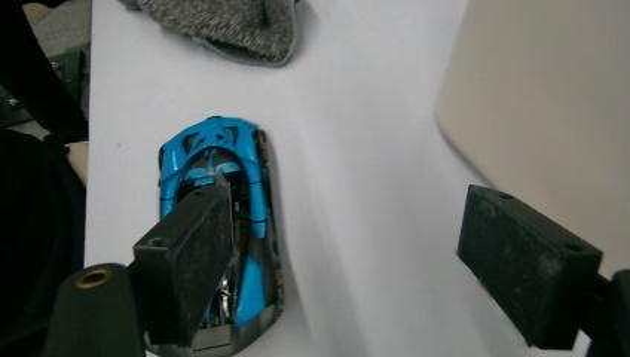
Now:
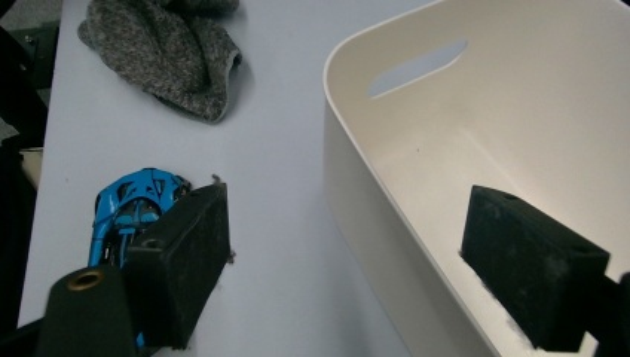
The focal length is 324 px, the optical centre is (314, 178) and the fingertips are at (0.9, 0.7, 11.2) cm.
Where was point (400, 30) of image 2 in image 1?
out of view
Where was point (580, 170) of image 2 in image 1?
out of view
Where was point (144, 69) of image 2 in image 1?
[195, 7]
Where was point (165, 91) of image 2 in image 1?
[223, 28]
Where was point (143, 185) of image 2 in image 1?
[212, 134]
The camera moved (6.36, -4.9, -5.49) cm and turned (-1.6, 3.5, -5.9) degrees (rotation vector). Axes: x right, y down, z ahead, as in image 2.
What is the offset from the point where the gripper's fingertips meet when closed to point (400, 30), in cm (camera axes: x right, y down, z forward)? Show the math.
In image 1: out of view, so can't triangulate
Estimated depth: about 18.8 cm
Right of the camera = (x - centre x) * depth / focal length = (400 - 314) * 18.8 / 324 = 5.0 cm
Down from the camera = (y - centre y) * depth / focal length = (30 - 178) * 18.8 / 324 = -8.6 cm
Offset = (right, down, depth) - fingertips = (5.0, -8.6, 18.8) - (0.9, 0.7, 11.2) = (4.1, -9.3, 7.6) cm
Between the fingers? no
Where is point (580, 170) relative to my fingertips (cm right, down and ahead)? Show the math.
In image 1: out of view, so can't triangulate
Estimated depth: about 24.4 cm
Right of the camera: about 20.2 cm
Down from the camera: about -0.6 cm
Offset = (right, down, depth) - fingertips = (20.2, -0.6, 24.4) - (0.9, 0.7, 11.2) = (19.3, -1.3, 13.2) cm
Between the fingers? no
